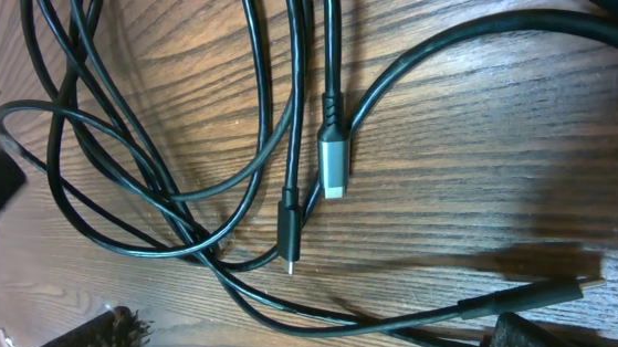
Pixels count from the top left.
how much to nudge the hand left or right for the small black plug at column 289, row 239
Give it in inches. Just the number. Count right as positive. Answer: -0.5
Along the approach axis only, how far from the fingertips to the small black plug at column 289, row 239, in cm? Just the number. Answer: 5.3
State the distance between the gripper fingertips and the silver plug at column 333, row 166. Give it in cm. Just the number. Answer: 5.6
